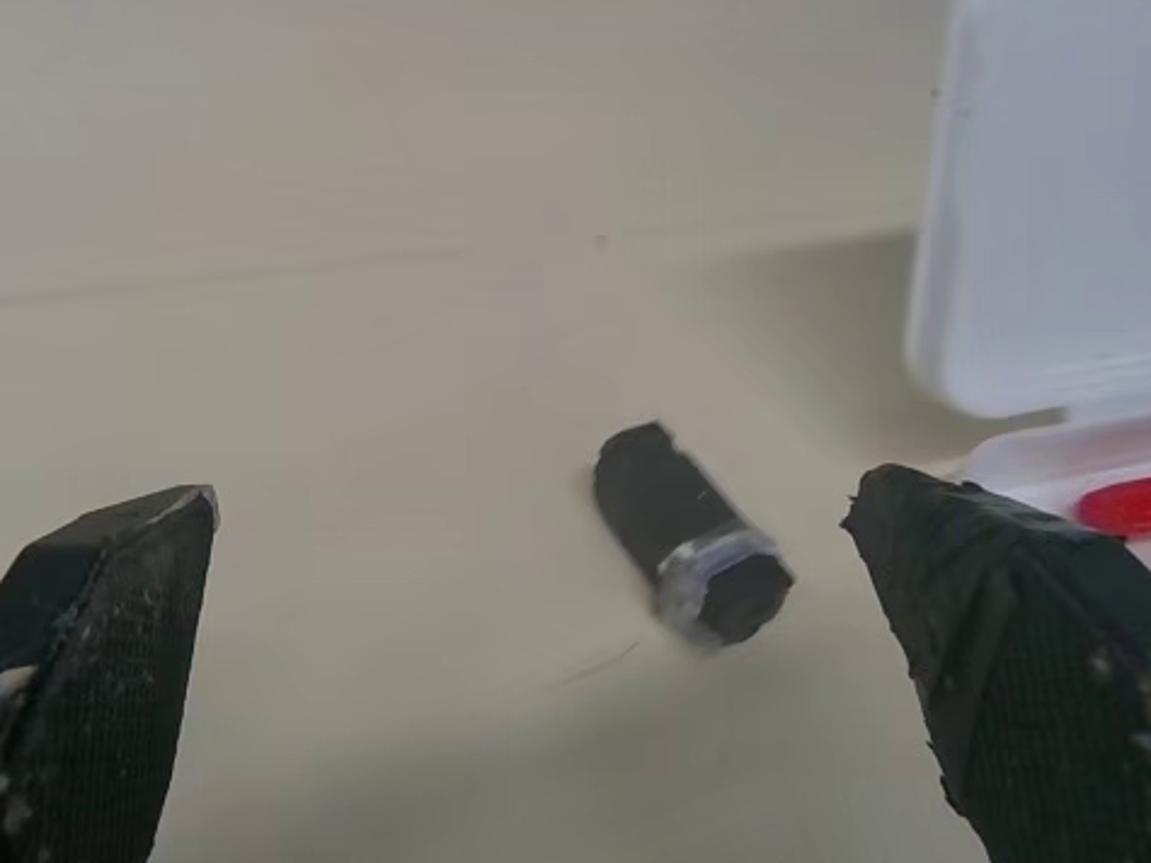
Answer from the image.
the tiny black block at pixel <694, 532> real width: 2.0 centimetres.
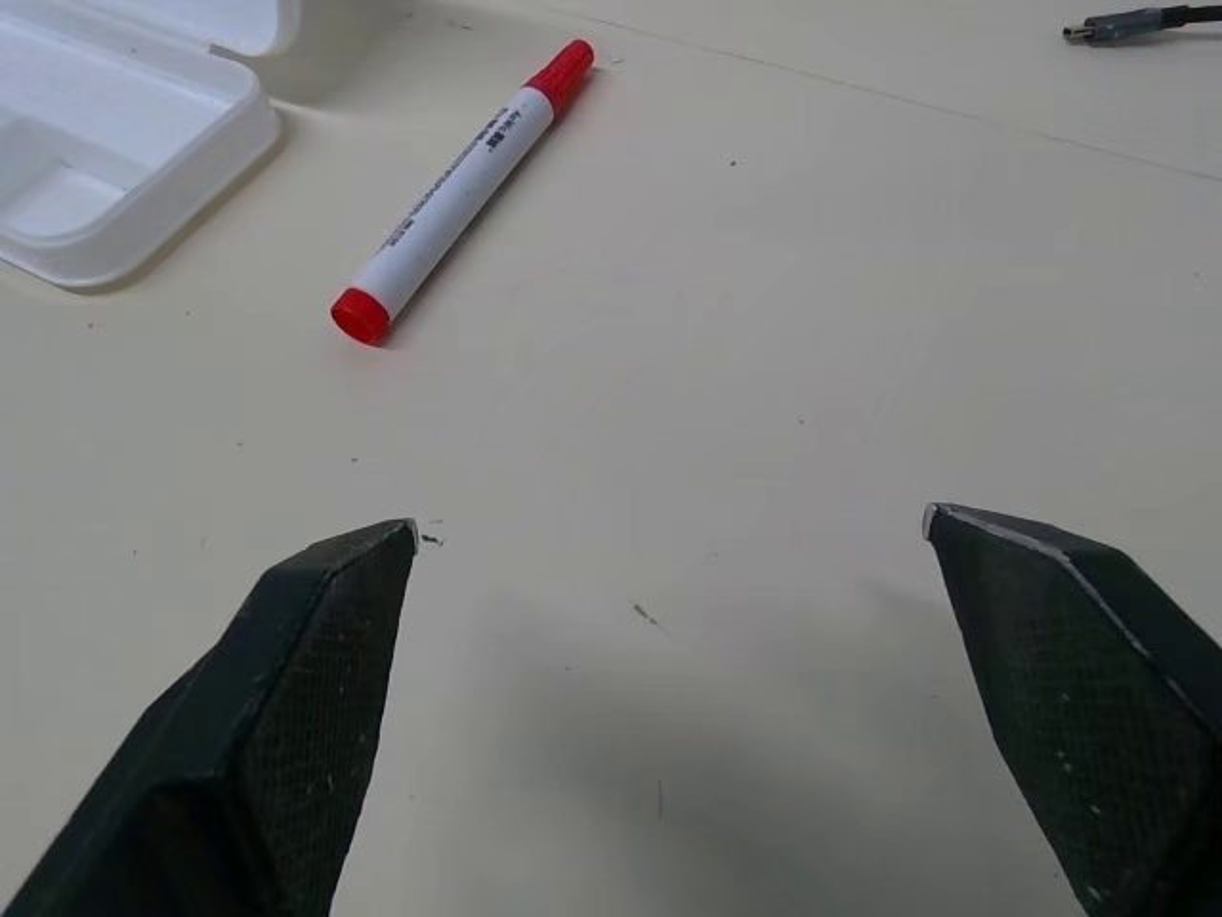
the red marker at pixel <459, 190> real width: 1.4 centimetres.
